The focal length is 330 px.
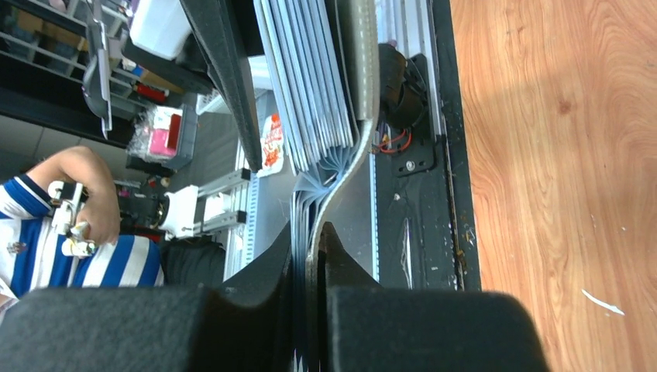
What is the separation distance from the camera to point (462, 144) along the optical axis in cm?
46.6

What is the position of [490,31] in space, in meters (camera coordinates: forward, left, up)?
(0.463, -0.231, 0.214)

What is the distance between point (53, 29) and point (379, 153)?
4.703 m

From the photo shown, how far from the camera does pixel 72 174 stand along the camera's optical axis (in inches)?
35.97

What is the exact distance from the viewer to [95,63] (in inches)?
20.91

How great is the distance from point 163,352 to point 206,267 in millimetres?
968

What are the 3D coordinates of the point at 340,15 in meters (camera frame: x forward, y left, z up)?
(0.094, -0.004, 0.047)

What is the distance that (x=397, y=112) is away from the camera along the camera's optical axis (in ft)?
1.520

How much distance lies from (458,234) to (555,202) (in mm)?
116

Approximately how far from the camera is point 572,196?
349 mm

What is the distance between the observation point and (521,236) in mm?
374

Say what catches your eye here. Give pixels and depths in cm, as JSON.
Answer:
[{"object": "striped shirt", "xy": [47, 256], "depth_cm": 88.4}]

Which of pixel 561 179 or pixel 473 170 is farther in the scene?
pixel 473 170

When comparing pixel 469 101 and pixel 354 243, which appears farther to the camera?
pixel 354 243

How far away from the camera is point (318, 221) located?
9.7 cm

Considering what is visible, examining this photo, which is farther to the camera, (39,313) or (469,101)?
(469,101)

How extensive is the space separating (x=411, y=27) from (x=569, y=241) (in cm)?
41.5

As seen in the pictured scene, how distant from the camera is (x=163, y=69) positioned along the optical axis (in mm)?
437
